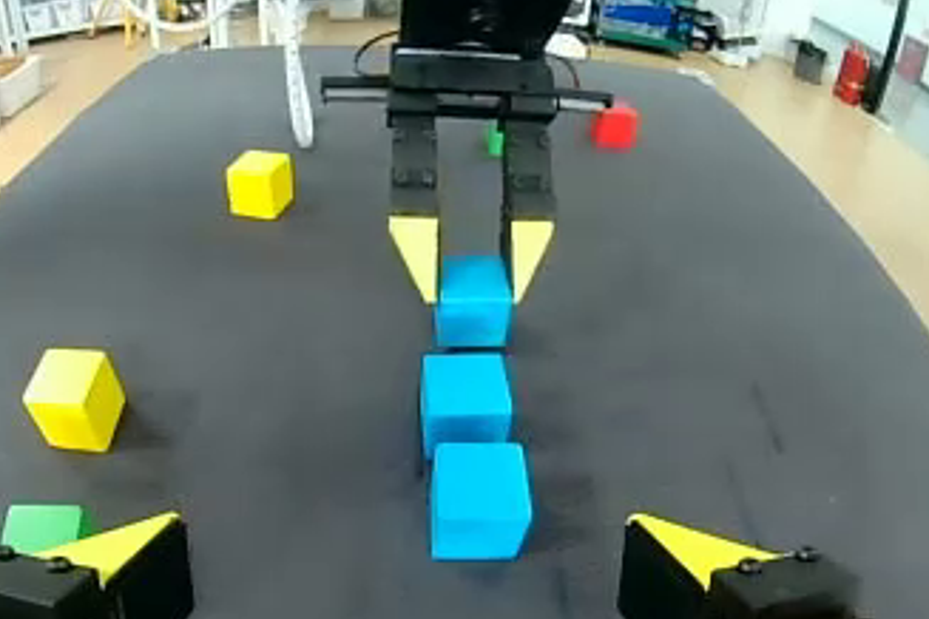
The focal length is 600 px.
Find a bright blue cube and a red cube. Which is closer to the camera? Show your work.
Bright blue cube: at (481, 512), depth: about 18.0 cm
Red cube: at (615, 129), depth: about 45.1 cm
Depths: 18.0 < 45.1
Closer to the camera: bright blue cube
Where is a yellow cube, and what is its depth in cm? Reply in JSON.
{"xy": [72, 398], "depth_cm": 19.9}
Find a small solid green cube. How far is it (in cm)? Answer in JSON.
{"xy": [32, 526], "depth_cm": 15.5}
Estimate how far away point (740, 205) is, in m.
0.40
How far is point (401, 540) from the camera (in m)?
0.20
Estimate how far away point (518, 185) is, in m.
0.26
